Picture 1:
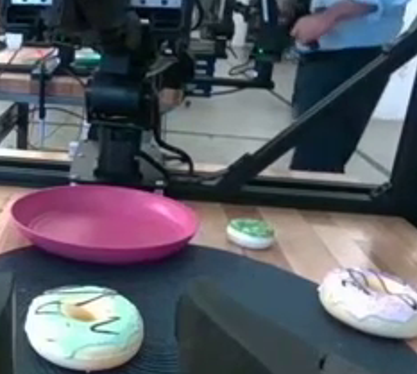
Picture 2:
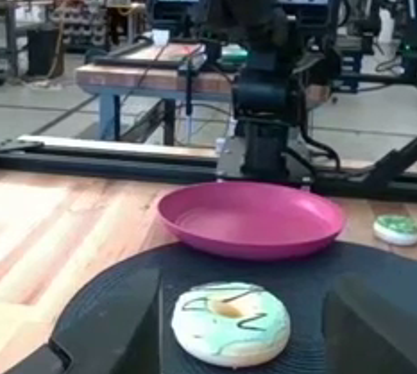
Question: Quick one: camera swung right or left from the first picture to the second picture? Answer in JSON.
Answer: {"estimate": "left"}

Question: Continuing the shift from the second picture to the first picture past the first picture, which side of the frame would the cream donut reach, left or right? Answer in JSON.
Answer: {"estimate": "left"}

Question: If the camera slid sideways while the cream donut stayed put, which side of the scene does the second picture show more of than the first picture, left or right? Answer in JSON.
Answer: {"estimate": "left"}

